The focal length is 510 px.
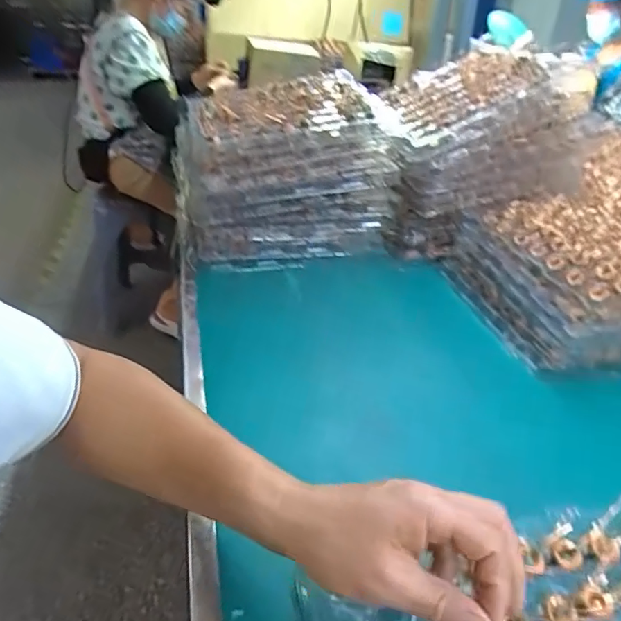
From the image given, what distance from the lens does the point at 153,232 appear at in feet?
5.796

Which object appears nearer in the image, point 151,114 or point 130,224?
point 151,114

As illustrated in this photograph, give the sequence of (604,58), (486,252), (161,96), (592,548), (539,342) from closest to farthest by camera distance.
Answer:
(592,548) → (539,342) → (486,252) → (161,96) → (604,58)

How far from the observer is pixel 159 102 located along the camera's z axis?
1.453 meters

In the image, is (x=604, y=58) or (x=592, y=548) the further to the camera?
(x=604, y=58)

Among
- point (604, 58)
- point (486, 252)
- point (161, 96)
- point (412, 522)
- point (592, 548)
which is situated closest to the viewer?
point (412, 522)

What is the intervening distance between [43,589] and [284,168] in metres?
0.947

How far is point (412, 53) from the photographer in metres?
1.325

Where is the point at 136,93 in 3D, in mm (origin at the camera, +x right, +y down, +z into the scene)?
(-491, -612, 1449)

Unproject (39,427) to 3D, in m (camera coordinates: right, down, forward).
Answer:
(-0.174, 0.076, 0.330)

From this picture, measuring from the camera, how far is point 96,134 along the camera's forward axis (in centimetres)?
150.3

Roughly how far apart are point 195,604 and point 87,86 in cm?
148.6

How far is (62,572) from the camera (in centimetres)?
105.4

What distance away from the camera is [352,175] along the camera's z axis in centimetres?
74.9

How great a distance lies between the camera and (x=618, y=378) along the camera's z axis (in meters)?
0.590

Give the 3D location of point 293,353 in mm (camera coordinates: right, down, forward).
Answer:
(-25, 63, 761)

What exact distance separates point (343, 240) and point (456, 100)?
29.4 cm

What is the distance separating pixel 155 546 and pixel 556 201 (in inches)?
41.42

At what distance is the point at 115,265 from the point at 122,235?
0.119 m

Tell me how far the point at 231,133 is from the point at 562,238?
18.04 inches

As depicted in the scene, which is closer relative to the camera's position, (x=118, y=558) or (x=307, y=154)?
(x=307, y=154)

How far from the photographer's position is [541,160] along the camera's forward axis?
0.792 metres

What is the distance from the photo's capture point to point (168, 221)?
1.627 m
